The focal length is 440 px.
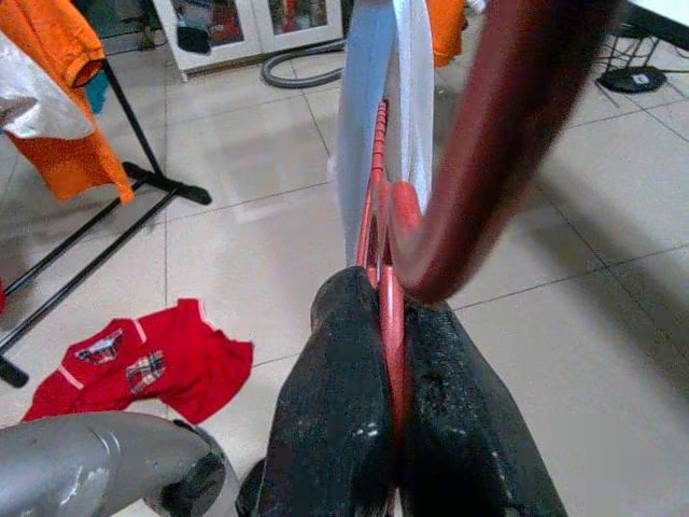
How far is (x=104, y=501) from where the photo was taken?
360mm

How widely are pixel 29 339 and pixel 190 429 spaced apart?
803 mm

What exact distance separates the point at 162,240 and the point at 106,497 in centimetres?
94.3

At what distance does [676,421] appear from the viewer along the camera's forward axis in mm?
811

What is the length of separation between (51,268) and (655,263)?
1531 mm

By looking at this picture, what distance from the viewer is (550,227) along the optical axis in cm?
107.0

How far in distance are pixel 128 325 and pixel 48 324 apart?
0.221 m

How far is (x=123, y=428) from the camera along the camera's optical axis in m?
0.403

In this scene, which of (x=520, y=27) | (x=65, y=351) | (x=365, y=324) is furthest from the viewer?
(x=65, y=351)

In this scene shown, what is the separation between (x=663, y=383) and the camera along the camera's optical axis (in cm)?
84.7

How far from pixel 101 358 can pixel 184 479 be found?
2.154 ft

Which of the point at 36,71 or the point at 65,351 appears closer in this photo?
the point at 36,71

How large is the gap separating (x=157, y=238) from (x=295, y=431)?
1.279 metres

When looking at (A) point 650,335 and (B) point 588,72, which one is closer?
(B) point 588,72

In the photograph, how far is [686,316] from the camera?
906mm

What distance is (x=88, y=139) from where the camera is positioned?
101.5 centimetres

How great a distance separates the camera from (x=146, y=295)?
1104mm

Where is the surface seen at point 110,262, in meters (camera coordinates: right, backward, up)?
(-0.638, -1.199, -0.022)

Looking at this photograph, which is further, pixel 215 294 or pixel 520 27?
pixel 215 294

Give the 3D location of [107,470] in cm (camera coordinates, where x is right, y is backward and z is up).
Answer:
(-19.5, -36.1, -17.9)

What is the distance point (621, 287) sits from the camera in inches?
37.61

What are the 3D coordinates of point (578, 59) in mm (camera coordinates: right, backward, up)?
(25, -47, 21)

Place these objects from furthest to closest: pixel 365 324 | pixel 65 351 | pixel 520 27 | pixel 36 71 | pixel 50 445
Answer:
1. pixel 65 351
2. pixel 36 71
3. pixel 50 445
4. pixel 365 324
5. pixel 520 27
